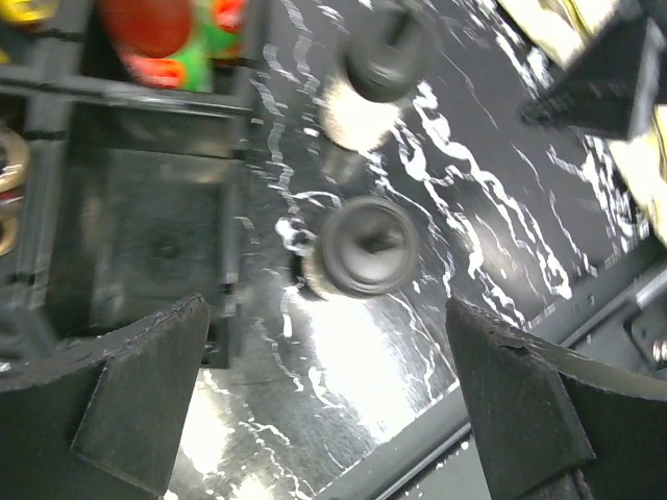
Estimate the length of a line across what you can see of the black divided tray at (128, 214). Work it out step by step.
Real size ~ 12.9 cm
Edges: (28, 178), (243, 183)
Size in pixels = sqrt((243 - 28)**2 + (183 - 178)**2) = 215 px
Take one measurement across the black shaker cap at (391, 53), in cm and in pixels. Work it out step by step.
Real size ~ 5.0 cm
Edges: (362, 26), (418, 79)
Size in pixels = sqrt((418 - 362)**2 + (79 - 26)**2) = 77 px
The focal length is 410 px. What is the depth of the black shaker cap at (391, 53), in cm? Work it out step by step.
Distance = focal length * real size / size in pixels = 410 * 5.0 / 77 = 26.6 cm
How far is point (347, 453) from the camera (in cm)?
32.9
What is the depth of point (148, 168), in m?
0.330
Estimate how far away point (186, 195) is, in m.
0.333
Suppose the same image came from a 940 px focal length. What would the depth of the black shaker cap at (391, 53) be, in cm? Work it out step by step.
Distance = focal length * real size / size in pixels = 940 * 5.0 / 77 = 61.0 cm
